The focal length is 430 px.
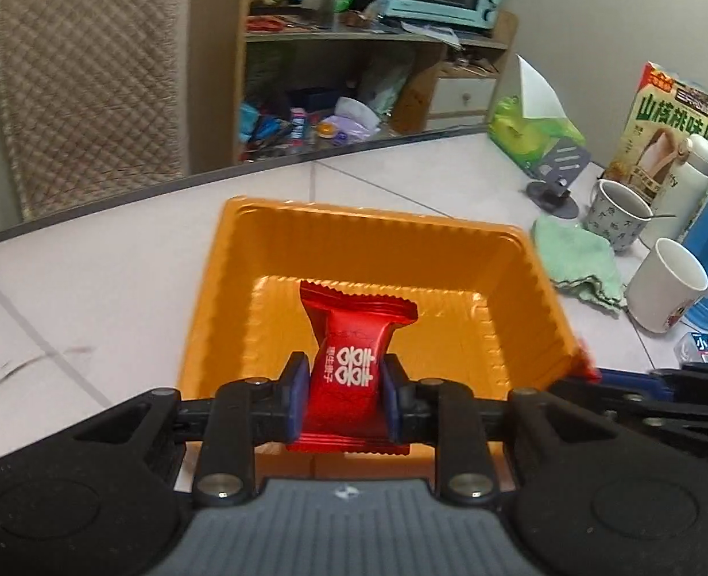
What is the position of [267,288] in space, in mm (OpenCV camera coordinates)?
(-75, 1, 369)

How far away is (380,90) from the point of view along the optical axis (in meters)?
1.198

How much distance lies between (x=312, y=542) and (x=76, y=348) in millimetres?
322

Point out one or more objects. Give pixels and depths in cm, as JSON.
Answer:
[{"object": "green cloth", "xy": [579, 262], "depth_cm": 43.9}, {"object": "glossy tiled table", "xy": [88, 285], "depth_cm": 33.2}, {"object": "empty orange tray", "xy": [243, 262], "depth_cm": 33.9}]

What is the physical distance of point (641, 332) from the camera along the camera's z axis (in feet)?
1.370

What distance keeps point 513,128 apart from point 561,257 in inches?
11.16

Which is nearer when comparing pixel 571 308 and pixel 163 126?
pixel 571 308

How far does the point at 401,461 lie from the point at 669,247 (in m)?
0.396

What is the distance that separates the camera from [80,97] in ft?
2.451

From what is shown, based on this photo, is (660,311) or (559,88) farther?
(559,88)

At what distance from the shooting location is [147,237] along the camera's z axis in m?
0.387

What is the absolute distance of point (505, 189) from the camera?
57.0 centimetres

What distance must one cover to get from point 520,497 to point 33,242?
0.465m

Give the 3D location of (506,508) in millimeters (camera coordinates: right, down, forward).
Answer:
(24, 35, 58)

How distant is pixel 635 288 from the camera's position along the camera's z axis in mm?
418

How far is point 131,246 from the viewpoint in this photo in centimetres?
37.3

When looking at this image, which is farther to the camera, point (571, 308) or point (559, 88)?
point (559, 88)

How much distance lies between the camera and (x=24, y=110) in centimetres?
67.3
